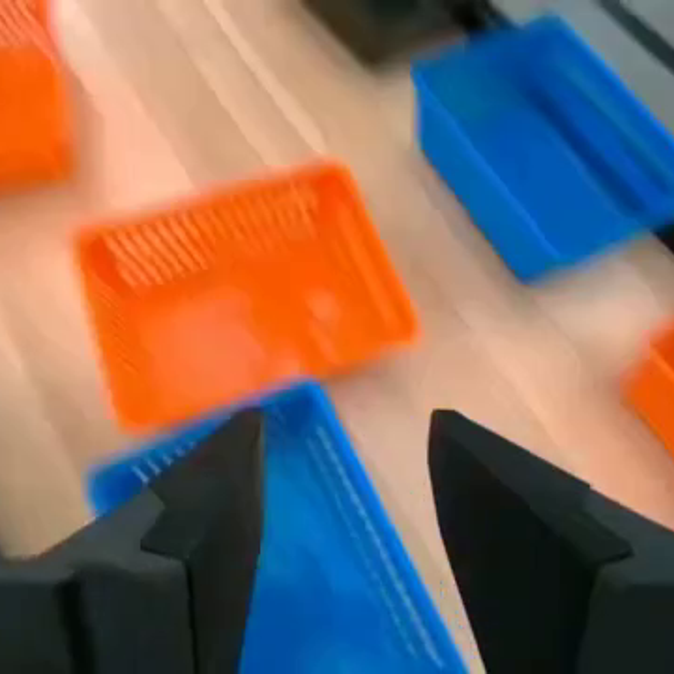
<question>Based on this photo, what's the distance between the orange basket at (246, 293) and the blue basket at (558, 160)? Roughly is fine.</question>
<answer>around 0.23 m</answer>
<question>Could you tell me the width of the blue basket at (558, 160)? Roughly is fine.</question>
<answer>around 0.13 m</answer>
